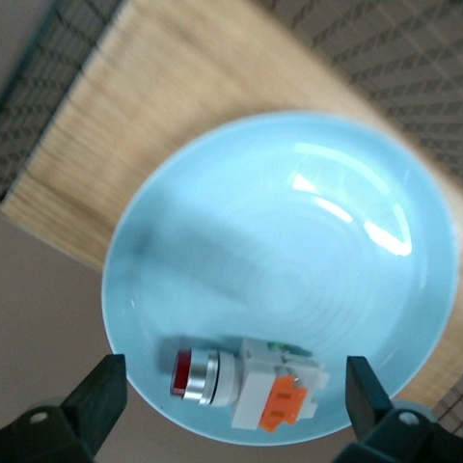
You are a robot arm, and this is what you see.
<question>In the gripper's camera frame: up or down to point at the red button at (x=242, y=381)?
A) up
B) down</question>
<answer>B)</answer>
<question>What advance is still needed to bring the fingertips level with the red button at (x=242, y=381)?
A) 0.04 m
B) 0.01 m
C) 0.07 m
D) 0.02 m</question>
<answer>A)</answer>
